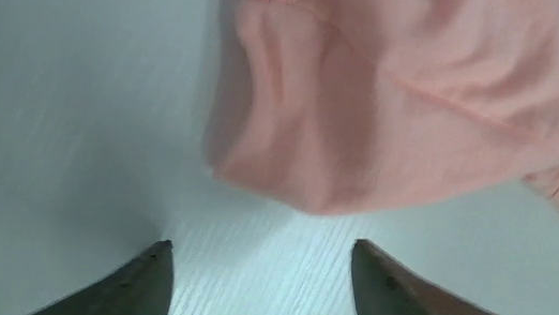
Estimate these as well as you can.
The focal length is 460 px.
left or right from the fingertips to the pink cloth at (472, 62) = Right.
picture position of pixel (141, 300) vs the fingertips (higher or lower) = Lower.
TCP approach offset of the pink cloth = 0.047 metres.
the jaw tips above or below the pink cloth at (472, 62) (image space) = Below.
